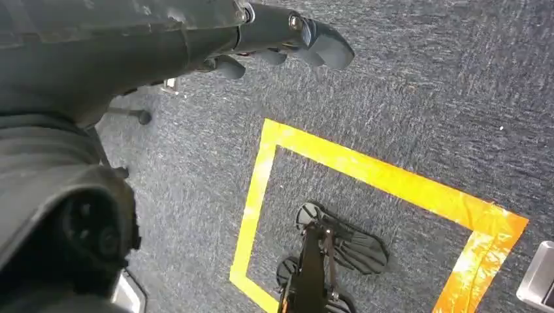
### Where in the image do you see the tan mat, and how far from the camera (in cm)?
This image doesn't seem to have a tan mat in it.

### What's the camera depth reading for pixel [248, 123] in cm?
Looks like 82.3 cm.

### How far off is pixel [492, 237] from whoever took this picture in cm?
Its depth is about 49.3 cm.

